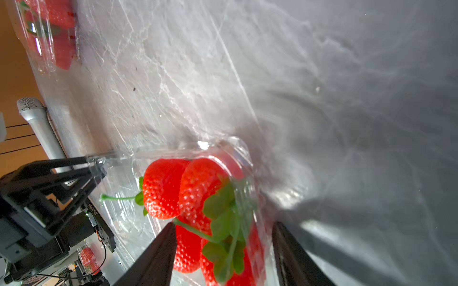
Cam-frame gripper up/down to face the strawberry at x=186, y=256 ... Down.
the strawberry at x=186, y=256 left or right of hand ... Left.
